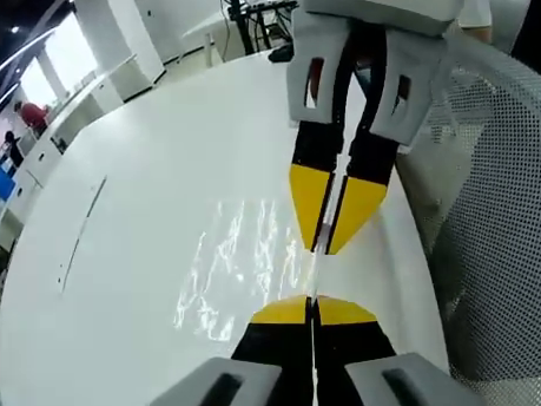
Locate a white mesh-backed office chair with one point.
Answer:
(536, 250)

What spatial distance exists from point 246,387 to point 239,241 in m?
0.237

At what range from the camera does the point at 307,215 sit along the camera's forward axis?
13.3cm

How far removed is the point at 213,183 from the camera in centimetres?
35.9

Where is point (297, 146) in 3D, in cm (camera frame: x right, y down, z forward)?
(1.4, -2.9, 12.5)

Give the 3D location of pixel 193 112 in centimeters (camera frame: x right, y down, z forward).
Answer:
(-18.4, -20.3, 53.6)

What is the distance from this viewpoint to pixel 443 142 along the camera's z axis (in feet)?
0.708

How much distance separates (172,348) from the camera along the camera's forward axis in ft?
0.747

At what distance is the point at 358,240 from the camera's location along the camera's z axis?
0.239 m

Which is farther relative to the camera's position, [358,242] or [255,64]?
[255,64]

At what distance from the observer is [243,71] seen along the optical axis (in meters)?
0.607

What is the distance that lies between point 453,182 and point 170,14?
5.160 meters

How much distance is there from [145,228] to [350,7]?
37.6 centimetres

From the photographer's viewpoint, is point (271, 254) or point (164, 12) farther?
point (164, 12)

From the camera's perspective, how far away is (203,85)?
63.0 centimetres

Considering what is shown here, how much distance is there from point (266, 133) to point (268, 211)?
154mm

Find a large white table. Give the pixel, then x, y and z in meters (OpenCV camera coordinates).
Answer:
[159,250], at (-0.154, 0.067, 0.316)

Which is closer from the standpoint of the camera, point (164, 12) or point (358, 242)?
point (358, 242)

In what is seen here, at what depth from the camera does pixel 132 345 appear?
0.789ft
